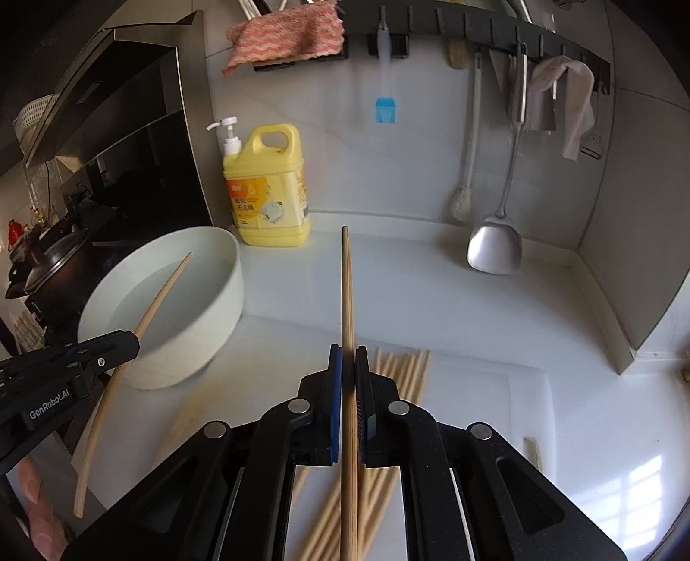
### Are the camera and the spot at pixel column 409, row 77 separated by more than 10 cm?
yes

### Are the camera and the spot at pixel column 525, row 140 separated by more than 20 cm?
yes

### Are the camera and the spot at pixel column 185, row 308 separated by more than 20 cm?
yes

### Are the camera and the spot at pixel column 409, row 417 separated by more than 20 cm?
no

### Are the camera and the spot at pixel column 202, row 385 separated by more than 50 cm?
no

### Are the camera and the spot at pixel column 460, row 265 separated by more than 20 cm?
yes

